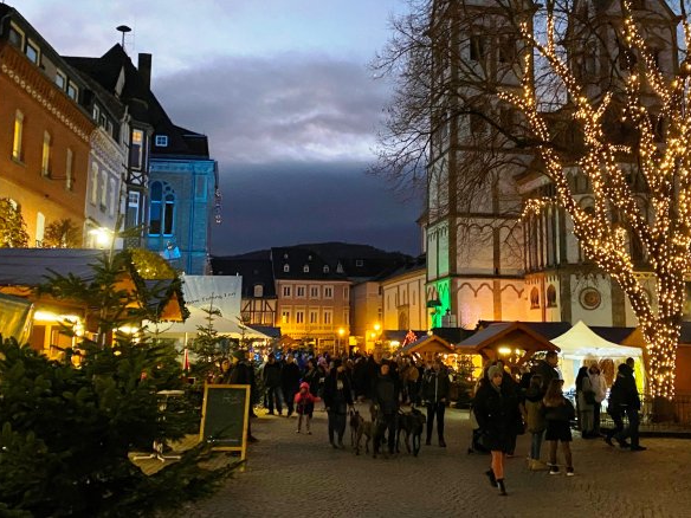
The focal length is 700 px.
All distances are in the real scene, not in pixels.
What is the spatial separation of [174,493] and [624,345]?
22.2 m

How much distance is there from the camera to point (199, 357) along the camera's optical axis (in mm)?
19737

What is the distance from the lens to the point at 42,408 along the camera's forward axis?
403cm

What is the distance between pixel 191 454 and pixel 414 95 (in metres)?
16.1

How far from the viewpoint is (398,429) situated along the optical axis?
1396cm

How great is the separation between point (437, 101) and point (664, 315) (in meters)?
8.35

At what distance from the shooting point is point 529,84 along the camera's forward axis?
738 inches

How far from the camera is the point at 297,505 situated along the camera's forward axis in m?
9.03

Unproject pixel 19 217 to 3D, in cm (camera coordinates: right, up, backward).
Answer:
(-851, 110, -1848)

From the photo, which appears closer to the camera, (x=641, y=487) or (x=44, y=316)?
(x=641, y=487)

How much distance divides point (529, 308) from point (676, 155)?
35.6 metres

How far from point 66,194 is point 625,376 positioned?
2090cm

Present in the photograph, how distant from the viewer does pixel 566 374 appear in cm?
2612

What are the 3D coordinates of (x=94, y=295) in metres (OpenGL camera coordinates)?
(-1.76, -0.25, -4.95)

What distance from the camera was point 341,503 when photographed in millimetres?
9207

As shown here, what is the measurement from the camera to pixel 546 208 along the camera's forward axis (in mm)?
48636

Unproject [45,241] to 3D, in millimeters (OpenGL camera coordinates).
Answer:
(-10113, 580, -23857)

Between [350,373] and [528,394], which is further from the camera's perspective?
[350,373]

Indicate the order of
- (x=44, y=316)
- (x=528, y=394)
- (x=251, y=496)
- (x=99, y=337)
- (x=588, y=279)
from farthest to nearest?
1. (x=588, y=279)
2. (x=44, y=316)
3. (x=528, y=394)
4. (x=251, y=496)
5. (x=99, y=337)

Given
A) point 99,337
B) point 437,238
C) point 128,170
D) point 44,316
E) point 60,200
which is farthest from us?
point 437,238

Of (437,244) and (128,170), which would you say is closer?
(128,170)

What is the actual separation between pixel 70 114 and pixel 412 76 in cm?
1436

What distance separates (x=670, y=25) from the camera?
63.8ft
